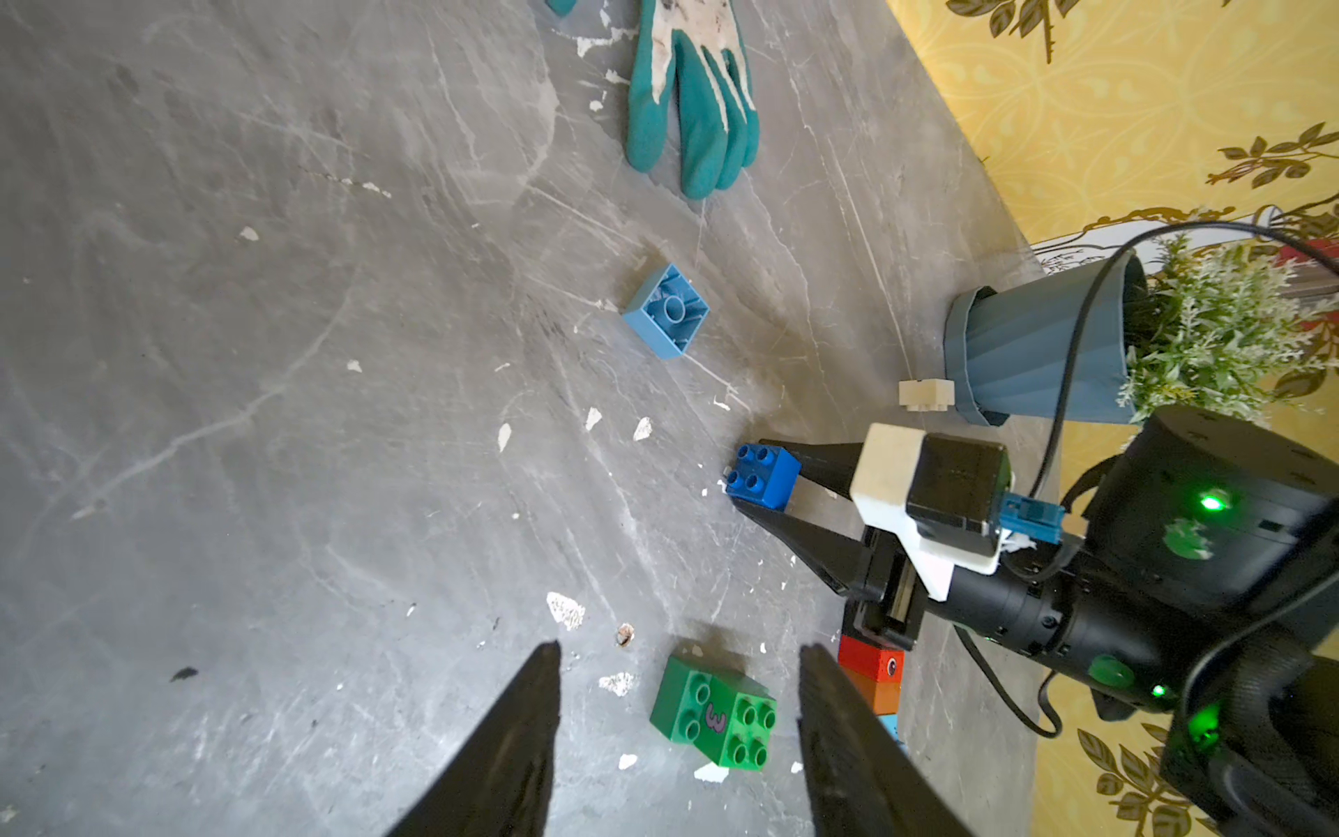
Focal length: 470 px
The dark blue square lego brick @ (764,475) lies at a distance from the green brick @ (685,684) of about 108mm.
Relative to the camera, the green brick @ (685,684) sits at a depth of 235mm.
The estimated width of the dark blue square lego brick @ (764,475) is 35mm.
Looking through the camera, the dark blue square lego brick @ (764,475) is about 262mm away.
